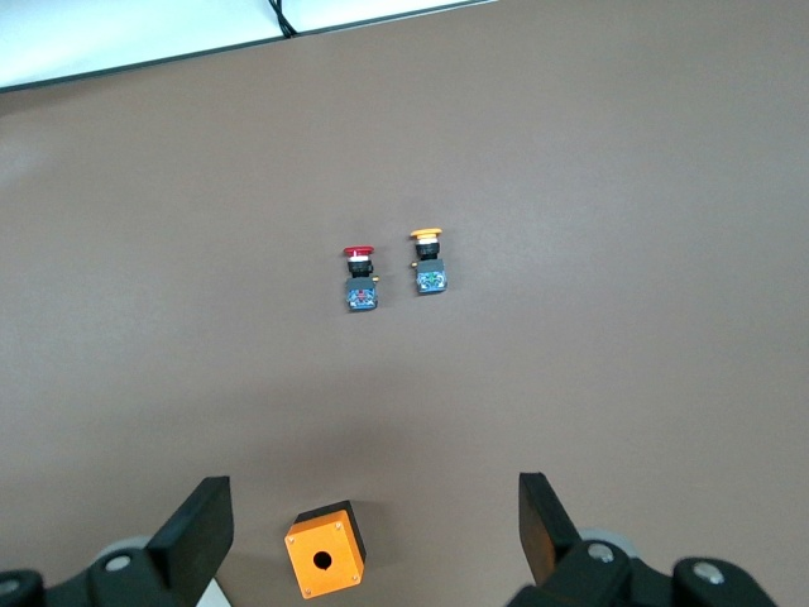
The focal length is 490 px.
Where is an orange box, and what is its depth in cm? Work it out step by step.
Pixel: (324, 540)
Edge pixels: (291, 560), (360, 540)
Apparent span = √((360 - 291)² + (560 - 540)²) = 72 px
Real span ≈ 8.2 cm
Depth = focal length × real span / apparent span = 490 × 8.2 / 72 = 55.8 cm
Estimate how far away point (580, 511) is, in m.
0.614
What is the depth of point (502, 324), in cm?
61.5
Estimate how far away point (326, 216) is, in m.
0.621
